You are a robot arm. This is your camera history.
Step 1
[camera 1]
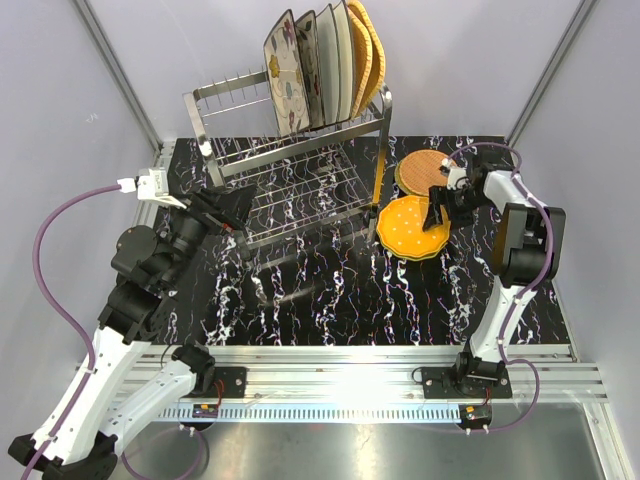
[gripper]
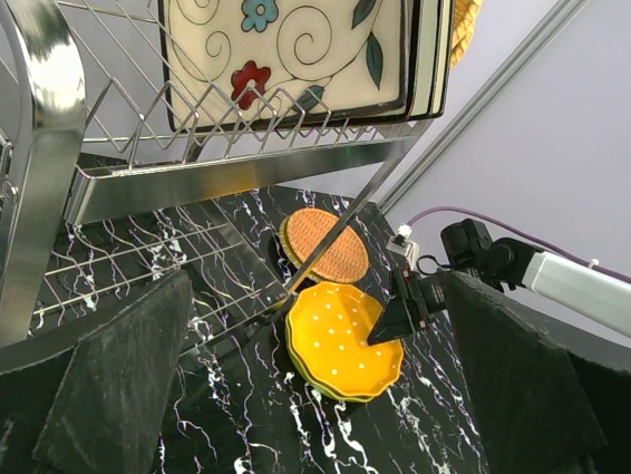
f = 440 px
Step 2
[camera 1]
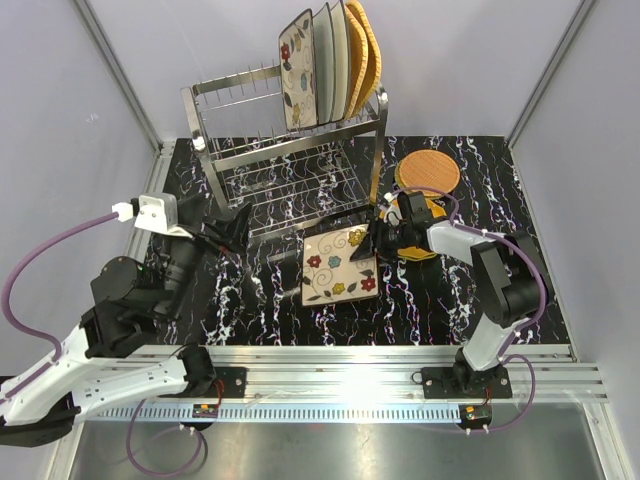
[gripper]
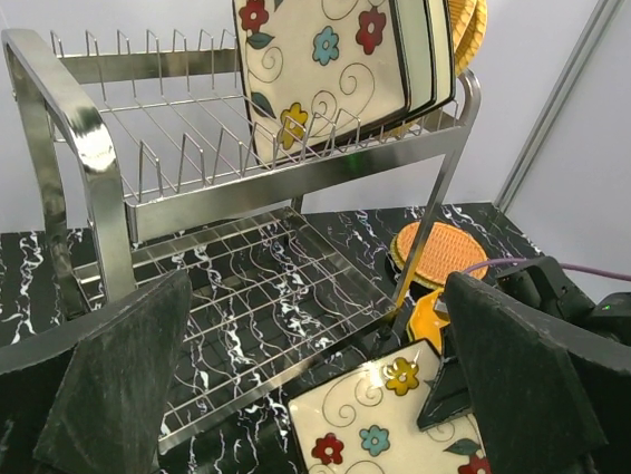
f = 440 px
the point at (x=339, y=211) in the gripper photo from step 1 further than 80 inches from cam nope
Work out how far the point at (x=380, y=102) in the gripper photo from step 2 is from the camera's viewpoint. 14.4 inches
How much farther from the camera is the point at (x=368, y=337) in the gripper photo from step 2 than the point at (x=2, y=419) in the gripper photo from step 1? 24.7 inches
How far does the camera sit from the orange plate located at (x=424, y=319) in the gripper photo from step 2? 27.4 inches
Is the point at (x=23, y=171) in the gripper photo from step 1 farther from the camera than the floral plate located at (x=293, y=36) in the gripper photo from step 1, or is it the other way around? the floral plate located at (x=293, y=36) in the gripper photo from step 1
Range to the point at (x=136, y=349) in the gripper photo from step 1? 4.1 inches
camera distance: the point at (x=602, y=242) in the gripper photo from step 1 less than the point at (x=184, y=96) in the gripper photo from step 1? nope
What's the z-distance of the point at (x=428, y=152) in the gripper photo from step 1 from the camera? 40.6 inches
